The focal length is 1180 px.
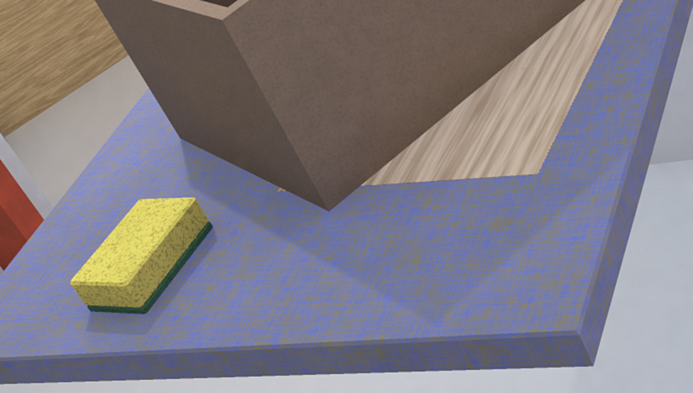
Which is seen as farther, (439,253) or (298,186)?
(298,186)

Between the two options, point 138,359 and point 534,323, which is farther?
point 138,359

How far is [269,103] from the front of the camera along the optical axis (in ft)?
2.704

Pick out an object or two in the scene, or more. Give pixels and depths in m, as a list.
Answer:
- sponge (141,255): 0.878 m

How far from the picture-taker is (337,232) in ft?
2.782

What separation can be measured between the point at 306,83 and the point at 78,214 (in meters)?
0.316

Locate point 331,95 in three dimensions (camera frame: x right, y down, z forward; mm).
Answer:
(-11, -73, 850)

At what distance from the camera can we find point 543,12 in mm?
940

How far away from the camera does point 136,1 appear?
0.914 meters

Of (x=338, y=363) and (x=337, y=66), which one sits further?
(x=337, y=66)

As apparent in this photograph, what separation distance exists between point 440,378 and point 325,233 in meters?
1.240

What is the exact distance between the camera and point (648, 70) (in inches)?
33.12

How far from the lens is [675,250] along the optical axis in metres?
2.047

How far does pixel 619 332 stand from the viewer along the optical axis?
1.949 metres

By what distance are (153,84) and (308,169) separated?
0.796ft

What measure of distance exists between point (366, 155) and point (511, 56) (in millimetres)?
150

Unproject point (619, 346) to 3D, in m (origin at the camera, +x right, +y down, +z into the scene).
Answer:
(0.444, 0.244, 1.923)

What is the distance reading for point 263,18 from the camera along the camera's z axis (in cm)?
80.5
